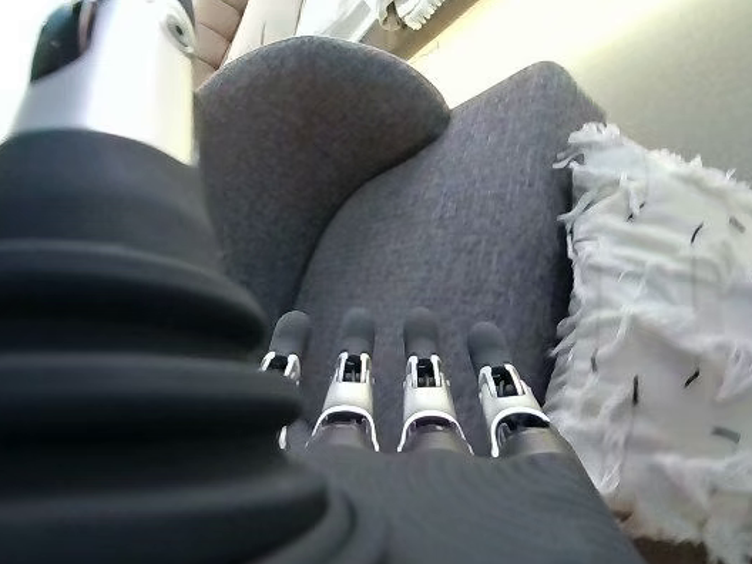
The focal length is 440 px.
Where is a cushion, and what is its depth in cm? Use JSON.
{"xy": [705, 390], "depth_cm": 36.9}
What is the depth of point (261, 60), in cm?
75.6
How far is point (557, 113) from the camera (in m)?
0.553
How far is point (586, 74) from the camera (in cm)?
103.4
